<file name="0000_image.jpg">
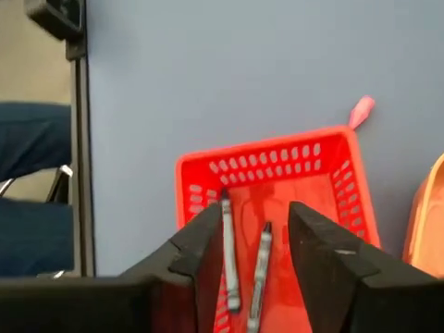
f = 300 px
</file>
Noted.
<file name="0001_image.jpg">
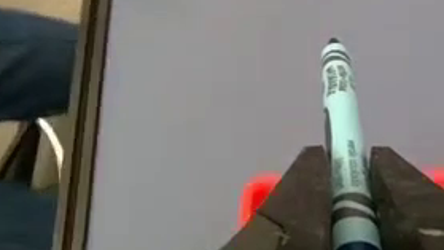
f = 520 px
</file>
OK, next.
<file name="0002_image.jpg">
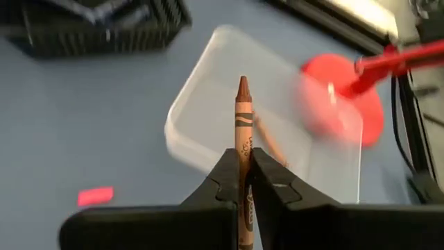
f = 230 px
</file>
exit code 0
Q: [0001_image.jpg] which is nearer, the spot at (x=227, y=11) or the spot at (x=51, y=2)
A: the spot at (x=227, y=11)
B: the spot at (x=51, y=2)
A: A
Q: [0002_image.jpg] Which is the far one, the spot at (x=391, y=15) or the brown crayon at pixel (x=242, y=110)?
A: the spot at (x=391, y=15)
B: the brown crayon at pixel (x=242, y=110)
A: A
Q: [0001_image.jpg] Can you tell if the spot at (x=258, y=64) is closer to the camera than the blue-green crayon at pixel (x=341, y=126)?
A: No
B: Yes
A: A
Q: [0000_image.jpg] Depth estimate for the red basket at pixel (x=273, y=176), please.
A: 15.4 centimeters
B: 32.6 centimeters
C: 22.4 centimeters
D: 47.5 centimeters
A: C
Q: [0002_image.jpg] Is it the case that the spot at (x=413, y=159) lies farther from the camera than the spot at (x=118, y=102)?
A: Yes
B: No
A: A
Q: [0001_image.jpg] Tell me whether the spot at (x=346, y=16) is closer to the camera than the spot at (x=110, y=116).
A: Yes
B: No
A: A
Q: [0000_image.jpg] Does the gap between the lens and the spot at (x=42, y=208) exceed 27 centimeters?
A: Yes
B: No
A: A
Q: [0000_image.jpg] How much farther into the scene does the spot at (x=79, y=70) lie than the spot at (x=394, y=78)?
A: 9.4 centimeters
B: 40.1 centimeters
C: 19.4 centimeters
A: A
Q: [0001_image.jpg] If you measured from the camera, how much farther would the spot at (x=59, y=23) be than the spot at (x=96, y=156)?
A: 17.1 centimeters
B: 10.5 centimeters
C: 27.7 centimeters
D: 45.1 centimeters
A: D
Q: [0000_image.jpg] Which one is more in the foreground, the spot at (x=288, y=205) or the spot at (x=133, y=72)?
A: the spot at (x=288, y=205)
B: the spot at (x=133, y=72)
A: A
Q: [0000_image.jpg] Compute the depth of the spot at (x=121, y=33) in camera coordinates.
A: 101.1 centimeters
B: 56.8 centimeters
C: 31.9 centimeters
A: C
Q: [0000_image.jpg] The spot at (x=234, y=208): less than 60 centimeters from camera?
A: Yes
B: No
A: A
